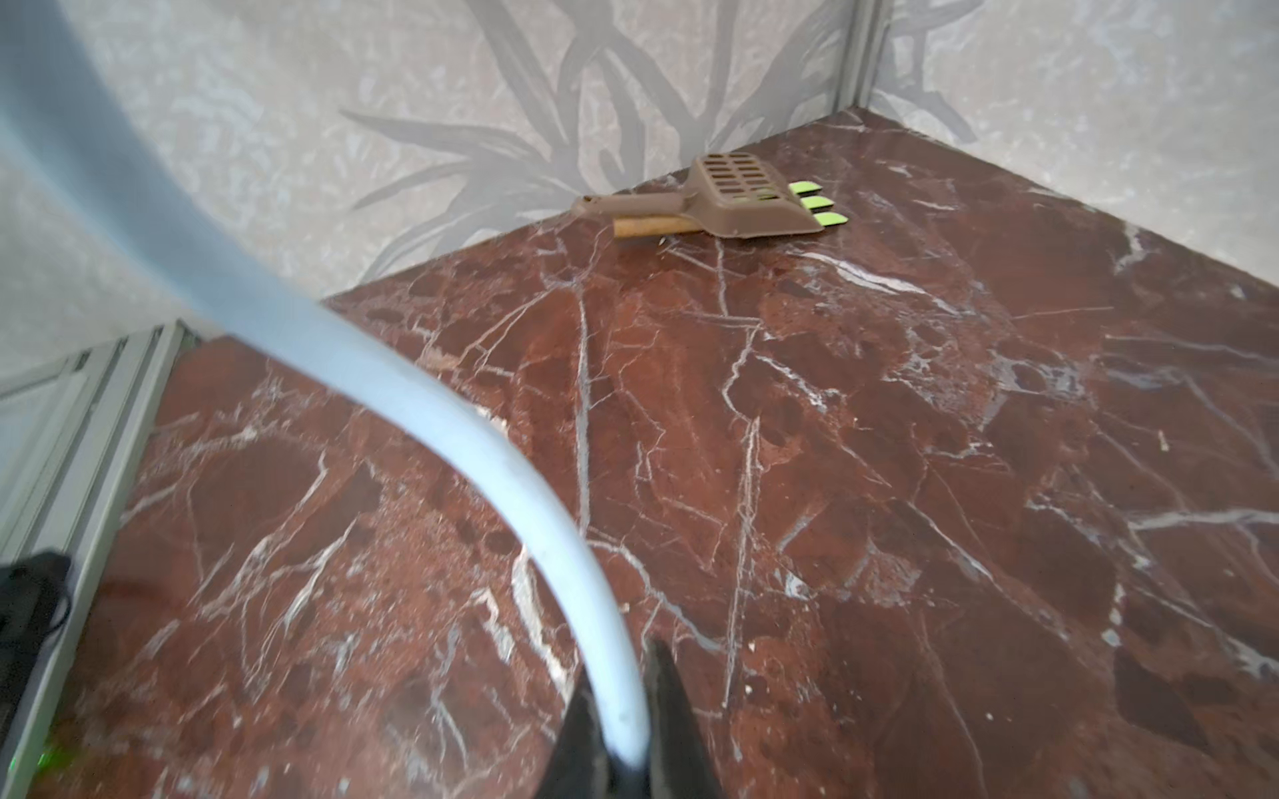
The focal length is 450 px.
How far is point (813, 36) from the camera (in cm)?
47.5
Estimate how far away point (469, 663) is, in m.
0.206
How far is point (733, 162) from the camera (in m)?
0.373
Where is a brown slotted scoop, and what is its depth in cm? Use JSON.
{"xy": [735, 201], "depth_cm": 33.5}
